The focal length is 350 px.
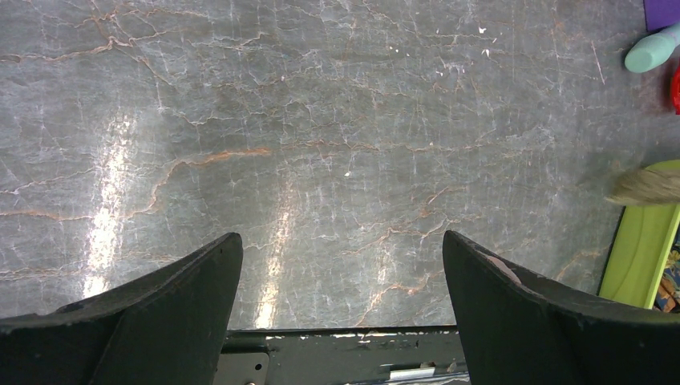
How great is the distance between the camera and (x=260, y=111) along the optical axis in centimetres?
29.4

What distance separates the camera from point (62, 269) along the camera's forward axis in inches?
9.86

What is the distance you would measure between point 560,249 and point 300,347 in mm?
414

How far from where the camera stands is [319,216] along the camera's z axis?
1.097ft

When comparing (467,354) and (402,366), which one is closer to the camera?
(467,354)

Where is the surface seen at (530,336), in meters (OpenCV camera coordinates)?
(0.042, 0.032, 0.078)

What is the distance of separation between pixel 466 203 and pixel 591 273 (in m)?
0.33

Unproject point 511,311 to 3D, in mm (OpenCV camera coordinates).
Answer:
(42, 30, 87)

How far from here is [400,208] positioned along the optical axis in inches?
14.76

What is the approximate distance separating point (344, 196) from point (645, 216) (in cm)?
51.5

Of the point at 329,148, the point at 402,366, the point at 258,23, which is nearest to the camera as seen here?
the point at 258,23

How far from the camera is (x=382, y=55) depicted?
0.34 metres

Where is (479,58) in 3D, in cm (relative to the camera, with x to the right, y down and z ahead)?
(15.1, -15.3, 39.0)

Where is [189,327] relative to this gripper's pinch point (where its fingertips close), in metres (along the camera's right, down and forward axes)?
(-0.042, 0.019, -0.052)

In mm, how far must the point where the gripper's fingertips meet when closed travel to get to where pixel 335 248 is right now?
202

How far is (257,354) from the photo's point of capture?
322mm

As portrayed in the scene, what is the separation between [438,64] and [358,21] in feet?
0.33

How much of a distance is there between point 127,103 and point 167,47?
0.05 meters

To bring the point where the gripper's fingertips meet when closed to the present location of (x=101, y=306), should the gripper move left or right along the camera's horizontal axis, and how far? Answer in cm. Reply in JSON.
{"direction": "left", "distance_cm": 4.9}

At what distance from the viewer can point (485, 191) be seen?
42.8 cm

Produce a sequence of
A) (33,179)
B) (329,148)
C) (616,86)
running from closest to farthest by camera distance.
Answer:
1. (33,179)
2. (329,148)
3. (616,86)

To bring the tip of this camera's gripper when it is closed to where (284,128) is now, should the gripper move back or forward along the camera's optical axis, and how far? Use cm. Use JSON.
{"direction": "forward", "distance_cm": 15.6}

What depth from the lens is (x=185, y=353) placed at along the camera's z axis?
96mm

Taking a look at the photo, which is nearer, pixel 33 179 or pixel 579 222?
pixel 33 179

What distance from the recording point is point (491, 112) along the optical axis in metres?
0.41

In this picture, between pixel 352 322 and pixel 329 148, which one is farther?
pixel 352 322

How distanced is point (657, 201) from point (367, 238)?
0.49m
